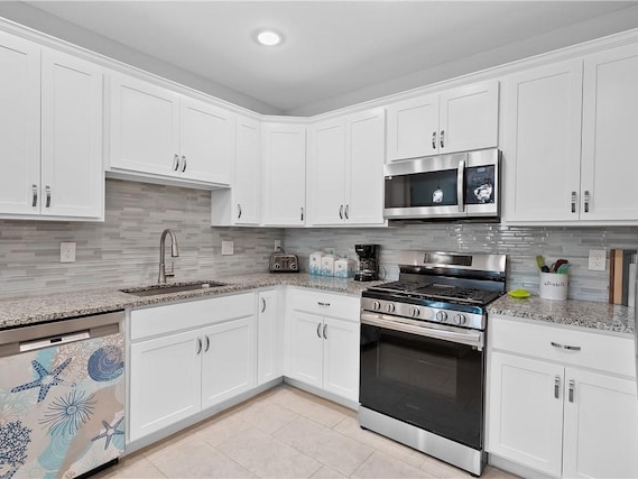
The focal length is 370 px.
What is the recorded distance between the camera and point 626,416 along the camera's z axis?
5.53ft

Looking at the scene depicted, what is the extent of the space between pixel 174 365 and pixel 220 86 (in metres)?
2.36

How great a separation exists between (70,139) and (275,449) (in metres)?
2.16

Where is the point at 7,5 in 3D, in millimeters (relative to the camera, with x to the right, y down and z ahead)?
(-1788, -1344, 2135)

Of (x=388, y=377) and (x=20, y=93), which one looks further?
(x=388, y=377)

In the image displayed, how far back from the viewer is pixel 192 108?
2.71 meters

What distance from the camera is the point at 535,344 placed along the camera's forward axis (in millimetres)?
1914

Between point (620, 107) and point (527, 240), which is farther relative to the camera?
point (527, 240)

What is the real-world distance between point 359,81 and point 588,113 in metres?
1.76

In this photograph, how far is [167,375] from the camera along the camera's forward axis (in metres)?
2.28

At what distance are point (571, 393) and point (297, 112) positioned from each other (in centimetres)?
327

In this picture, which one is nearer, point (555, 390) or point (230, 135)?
point (555, 390)

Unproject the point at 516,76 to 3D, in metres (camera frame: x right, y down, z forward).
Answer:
(1.19, -0.98, 2.25)

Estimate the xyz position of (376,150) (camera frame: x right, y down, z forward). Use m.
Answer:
(0.44, -0.68, 2.86)

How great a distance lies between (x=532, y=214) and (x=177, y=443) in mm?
2565

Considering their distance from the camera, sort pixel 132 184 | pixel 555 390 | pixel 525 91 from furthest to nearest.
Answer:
pixel 132 184 > pixel 525 91 > pixel 555 390

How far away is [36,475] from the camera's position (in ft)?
5.72

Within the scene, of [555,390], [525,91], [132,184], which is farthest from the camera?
[132,184]

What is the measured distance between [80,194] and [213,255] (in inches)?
49.4

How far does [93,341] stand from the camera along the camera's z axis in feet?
6.36

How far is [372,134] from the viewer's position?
2.88 m

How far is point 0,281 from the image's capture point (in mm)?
2096

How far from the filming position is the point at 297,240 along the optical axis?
3.78 meters
